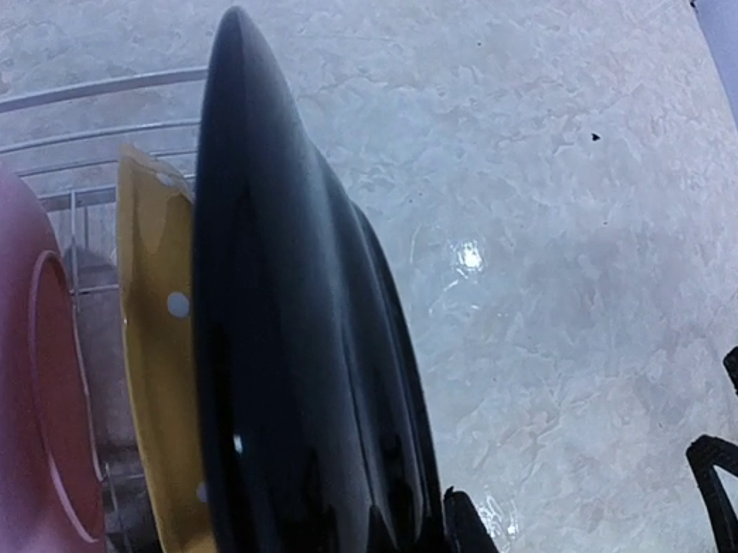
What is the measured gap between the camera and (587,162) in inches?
15.59

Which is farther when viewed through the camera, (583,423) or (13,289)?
(583,423)

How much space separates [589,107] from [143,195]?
40.5 centimetres

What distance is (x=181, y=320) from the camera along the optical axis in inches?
4.60

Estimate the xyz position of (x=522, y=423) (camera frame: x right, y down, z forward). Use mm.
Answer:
(112, 109, 343)

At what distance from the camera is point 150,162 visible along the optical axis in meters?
0.147

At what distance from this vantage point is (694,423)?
1.285 feet

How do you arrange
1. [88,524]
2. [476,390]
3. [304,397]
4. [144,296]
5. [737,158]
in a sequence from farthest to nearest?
[737,158]
[476,390]
[88,524]
[144,296]
[304,397]

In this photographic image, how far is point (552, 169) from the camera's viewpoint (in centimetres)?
38.4

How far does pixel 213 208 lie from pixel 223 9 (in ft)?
1.140

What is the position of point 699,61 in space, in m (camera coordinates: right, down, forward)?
(0.407, -0.267, 0.483)

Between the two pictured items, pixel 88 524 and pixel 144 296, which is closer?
pixel 144 296

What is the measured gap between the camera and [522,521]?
1.087ft

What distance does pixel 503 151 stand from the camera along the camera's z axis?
1.223 feet

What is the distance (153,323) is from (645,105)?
1.634 ft

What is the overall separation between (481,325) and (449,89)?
0.183 metres

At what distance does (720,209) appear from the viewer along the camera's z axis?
0.445 meters

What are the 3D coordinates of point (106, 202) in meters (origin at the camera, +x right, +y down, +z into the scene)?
(-0.170, -0.047, 0.290)

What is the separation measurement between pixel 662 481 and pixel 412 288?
298 mm

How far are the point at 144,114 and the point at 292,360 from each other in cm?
30.6

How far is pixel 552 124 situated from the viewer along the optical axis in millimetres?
392

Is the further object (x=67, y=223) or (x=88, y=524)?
(x=67, y=223)

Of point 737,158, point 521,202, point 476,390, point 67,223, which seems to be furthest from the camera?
point 737,158
